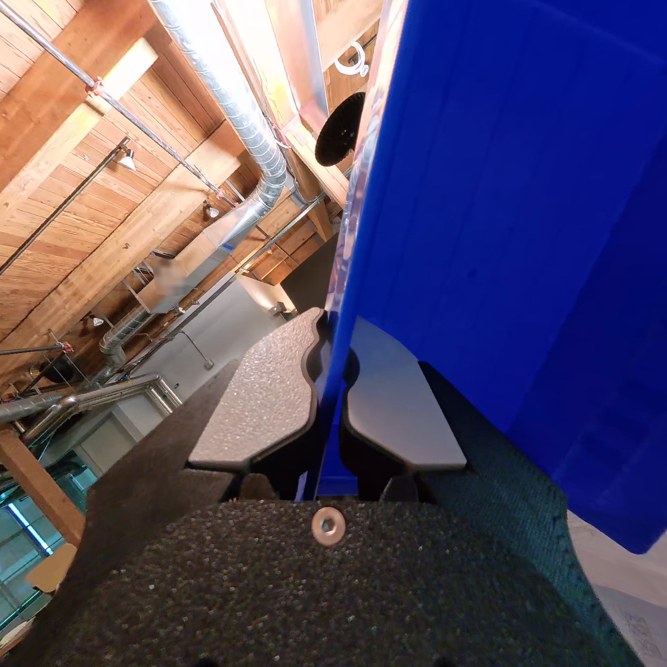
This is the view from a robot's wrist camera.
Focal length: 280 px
For this image, determine the depth of the spot at 19,176. (Unit: centimetres)
It's 174.2 cm away.
For this image, determine the depth of the spot at 382,459. (Unit: centimetres)
It's 6.6 cm away.
For this image, determine the depth of the spot at 614,236. (Unit: centimetres)
It's 18.2 cm away.
For this image, determine the depth of the spot at 342,185. (Unit: centimetres)
It's 273.4 cm away.
For this image, determine the depth of the spot at 9,295. (Unit: centimetres)
It's 283.8 cm away.
For this image, determine the depth of the spot at 589,86. (Unit: centimetres)
It's 14.9 cm away.
Estimate how far from the lens the spot at 561,17 is. (Unit: centimetres)
About 13.7 cm from the camera.
